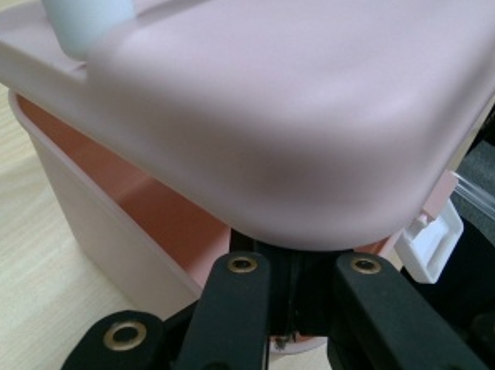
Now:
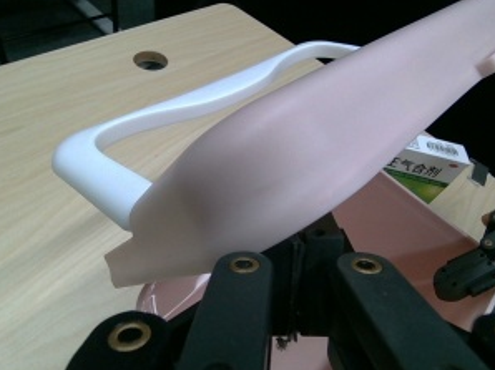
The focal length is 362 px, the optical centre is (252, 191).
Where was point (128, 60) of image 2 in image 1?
out of view
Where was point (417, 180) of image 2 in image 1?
hidden
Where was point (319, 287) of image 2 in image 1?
on the gripper
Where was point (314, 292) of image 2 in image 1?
on the gripper
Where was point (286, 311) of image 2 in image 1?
on the gripper
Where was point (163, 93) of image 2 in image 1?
out of view
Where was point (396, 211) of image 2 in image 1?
hidden
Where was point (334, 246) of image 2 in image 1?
on the gripper
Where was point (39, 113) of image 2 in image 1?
out of view
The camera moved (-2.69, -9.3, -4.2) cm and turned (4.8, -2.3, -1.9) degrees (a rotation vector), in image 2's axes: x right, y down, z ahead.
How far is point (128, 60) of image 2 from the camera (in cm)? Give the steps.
In image 1: out of view, so can't triangulate
Estimated depth ≈ 52.2 cm
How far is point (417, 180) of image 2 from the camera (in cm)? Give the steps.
In image 1: hidden, so can't triangulate
Estimated depth ≈ 41.2 cm
